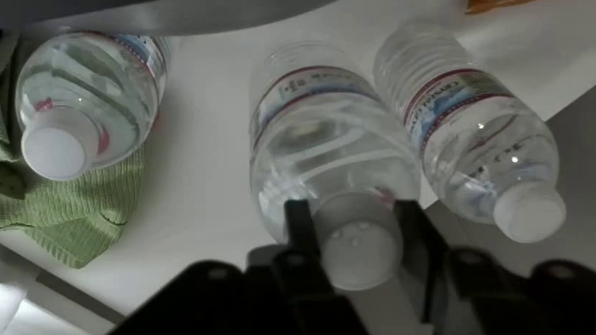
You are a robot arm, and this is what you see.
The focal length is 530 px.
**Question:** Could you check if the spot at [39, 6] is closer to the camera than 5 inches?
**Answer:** nope

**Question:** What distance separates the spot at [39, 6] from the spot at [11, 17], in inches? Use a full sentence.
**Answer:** distance from the spot at [39, 6] to the spot at [11, 17] is roughly 0.4 inches

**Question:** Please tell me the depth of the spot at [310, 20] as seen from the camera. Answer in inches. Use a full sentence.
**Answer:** Seen from the camera, the spot at [310, 20] lies at a depth of 14.5 inches.

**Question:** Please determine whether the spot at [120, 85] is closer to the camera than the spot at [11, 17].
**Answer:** nope

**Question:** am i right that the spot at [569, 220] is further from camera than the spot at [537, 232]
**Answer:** yep

